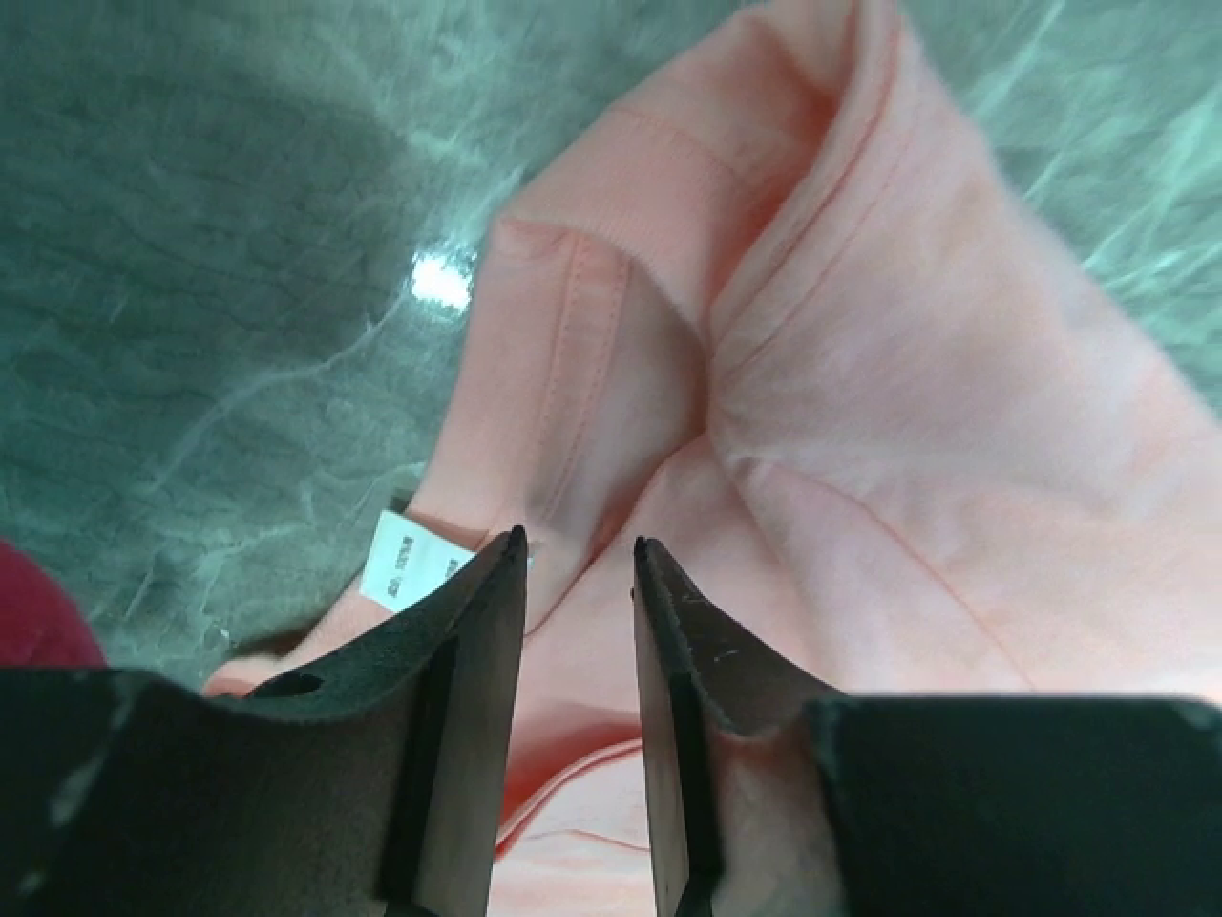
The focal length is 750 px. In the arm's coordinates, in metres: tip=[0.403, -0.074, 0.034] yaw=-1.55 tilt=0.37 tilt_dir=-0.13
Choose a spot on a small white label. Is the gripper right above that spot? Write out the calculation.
Small white label: pixel (409, 562)
Going straight down, the gripper lands at: (577, 502)
Offset right in the image: about -0.038 m
Offset up in the image: about -0.016 m
Image right, in the arm's axes = (cos(yaw), sin(yaw)) = (cos(-1.55), sin(-1.55)) = (0.021, -1.000)
Image up, in the arm's axes = (-sin(yaw), cos(yaw)) = (1.000, 0.021)
Move = offset right * image right + offset up * image up = -0.038 * (0.021, -1.000) + (-0.016) * (1.000, 0.021) = (-0.017, 0.038) m
Target = tip + move = (0.403, -0.074) + (-0.017, 0.038) = (0.386, -0.036) m
Distance to move = sqrt((-0.017)^2 + 0.038^2) = 0.042 m
Lined up (within 0.02 m)? 0.042 >= 0.02, so no
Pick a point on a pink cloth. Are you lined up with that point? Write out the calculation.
Pink cloth: pixel (783, 342)
Going straight down, the gripper lands at: (577, 502)
Offset right in the image: about 0.038 m
Offset up in the image: about 0.042 m
Image right, in the arm's axes = (cos(yaw), sin(yaw)) = (cos(-1.55), sin(-1.55)) = (0.021, -1.000)
Image up, in the arm's axes = (-sin(yaw), cos(yaw)) = (1.000, 0.021)
Move = offset right * image right + offset up * image up = 0.038 * (0.021, -1.000) + 0.042 * (1.000, 0.021) = (0.043, -0.037) m
Target = tip + move = (0.403, -0.074) + (0.043, -0.037) = (0.446, -0.111) m
Distance to move = sqrt(0.043^2 + (-0.037)^2) = 0.057 m
Lined up (within 0.02 m)? 0.057 >= 0.02, so no
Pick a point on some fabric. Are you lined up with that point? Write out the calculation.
Fabric: pixel (44, 635)
Going straight down, the gripper lands at: (577, 502)
Offset right in the image: about -0.051 m
Offset up in the image: about 0.039 m (measured parallel to the ground, though from here the point appears below the landing spot)
Image right, in the arm's axes = (cos(yaw), sin(yaw)) = (cos(-1.55), sin(-1.55)) = (0.021, -1.000)
Image up, in the arm's axes = (-sin(yaw), cos(yaw)) = (1.000, 0.021)
Move = offset right * image right + offset up * image up = -0.051 * (0.021, -1.000) + 0.039 * (1.000, 0.021) = (0.038, 0.052) m
Target = tip + move = (0.403, -0.074) + (0.038, 0.052) = (0.441, -0.022) m
Distance to move = sqrt(0.038^2 + 0.052^2) = 0.064 m
Lined up (within 0.02 m)? 0.064 >= 0.02, so no
